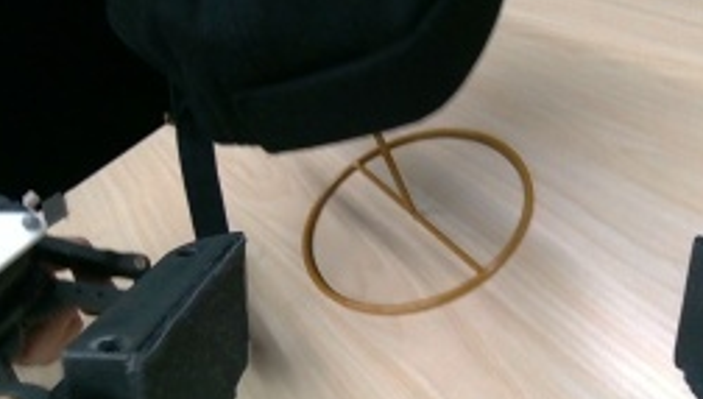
Question: Measure point x=71, y=149 to the cap near x=302, y=1, straight line.
Answer: approximately 43 in

Question: Distance of point x=34, y=330 from the lens?
Answer: approximately 13 in

